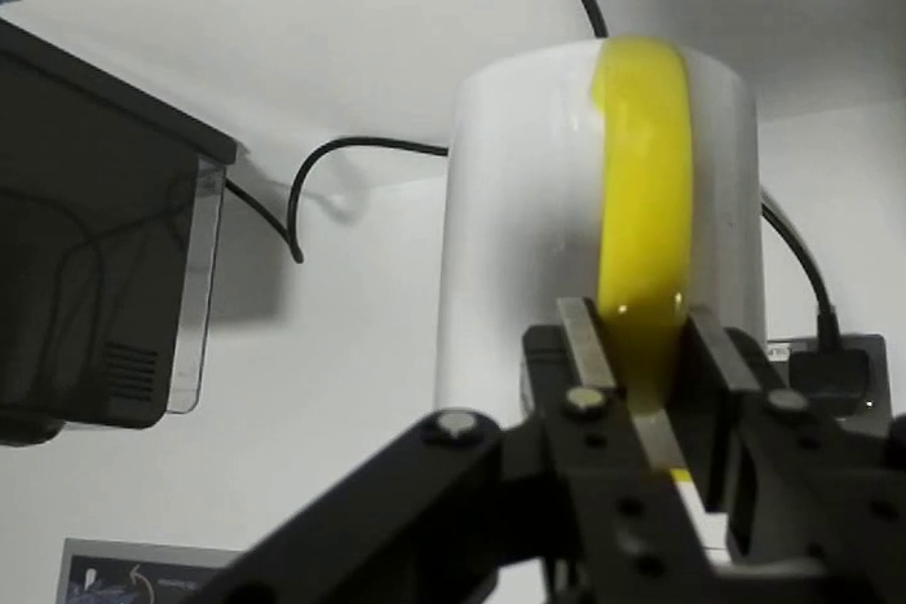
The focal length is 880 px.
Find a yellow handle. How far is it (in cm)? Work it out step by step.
Position in the image: (644, 192)
Endpoints: (641, 38), (648, 407)
Span in the image = sqrt((648 - 641)**2 + (407 - 38)**2) = 369 px
Actual span ~ 7.2 cm
Distance = focal length * actual span / span in the image = 880 * 7.2 / 369 = 17.2 cm
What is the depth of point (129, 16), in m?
0.55
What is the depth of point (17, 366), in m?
0.54
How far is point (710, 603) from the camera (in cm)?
8.0
